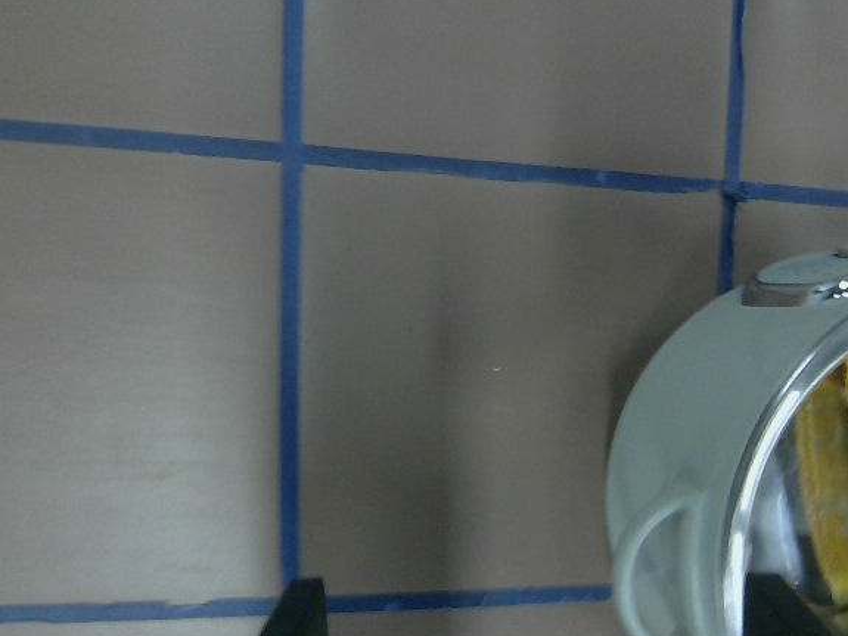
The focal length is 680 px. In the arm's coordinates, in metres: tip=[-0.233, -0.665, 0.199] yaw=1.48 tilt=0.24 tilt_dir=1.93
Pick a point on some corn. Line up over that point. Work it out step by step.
Corn: at (820, 427)
Where the gripper would land: (418, 452)
Gap right in the picture ≈ 0.209 m
Gap up in the picture ≈ 0.008 m
Picture right, in the arm's axes = (cos(yaw), sin(yaw)) = (cos(1.48), sin(1.48)) = (0.091, 0.996)
Picture up, in the arm's axes = (-sin(yaw), cos(yaw)) = (-0.996, 0.091)
Move = gap right * picture right + gap up * picture up = 0.209 * (0.091, 0.996) + 0.008 * (-0.996, 0.091) = (0.011, 0.209) m
Target = tip + move = (-0.233, -0.665) + (0.011, 0.209) = (-0.222, -0.456) m
Length of the move = sqrt(0.011^2 + 0.209^2) = 0.209 m
Lined up before the move (within 0.02 m)? 0.209 >= 0.02, so no
